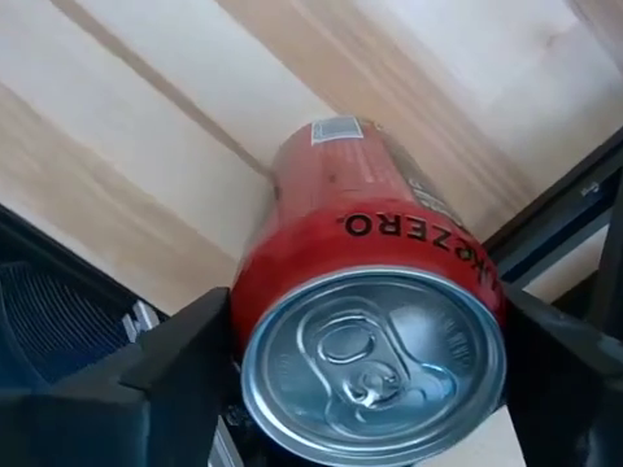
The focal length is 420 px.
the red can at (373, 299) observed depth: 8.0 centimeters
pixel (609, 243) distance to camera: 15.2 centimeters
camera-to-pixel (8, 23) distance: 16.6 centimeters
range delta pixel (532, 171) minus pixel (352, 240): 11.1 centimeters
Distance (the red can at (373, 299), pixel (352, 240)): 1.2 centimeters
